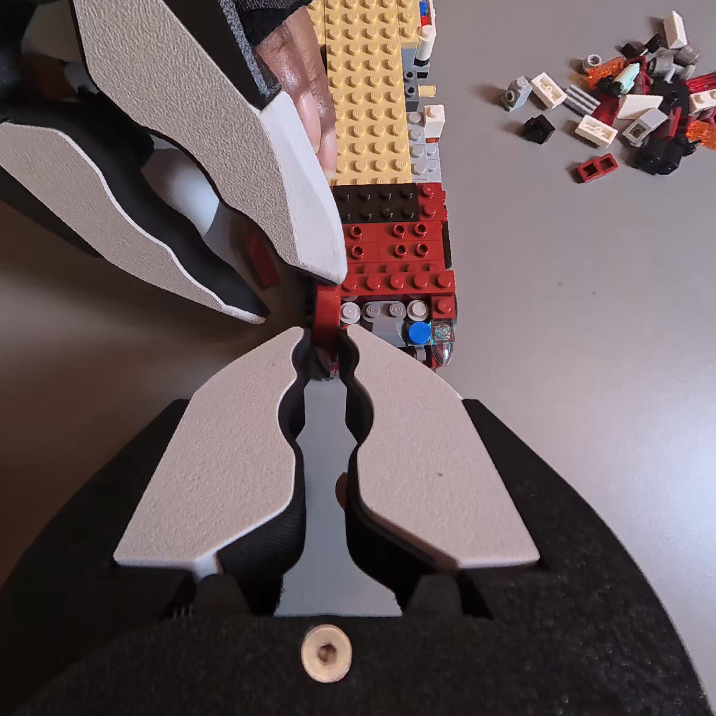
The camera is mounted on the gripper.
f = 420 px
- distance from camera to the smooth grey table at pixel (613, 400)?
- 17.9 centimeters
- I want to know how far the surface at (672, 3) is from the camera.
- 22.2 centimeters
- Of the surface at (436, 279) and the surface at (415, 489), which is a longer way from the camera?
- the surface at (436, 279)
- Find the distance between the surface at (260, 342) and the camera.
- 17.4 centimeters
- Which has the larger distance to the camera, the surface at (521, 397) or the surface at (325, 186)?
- the surface at (521, 397)
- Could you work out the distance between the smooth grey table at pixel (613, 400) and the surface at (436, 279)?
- 9.4 centimeters
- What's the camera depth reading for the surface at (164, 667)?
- 4.7 centimeters
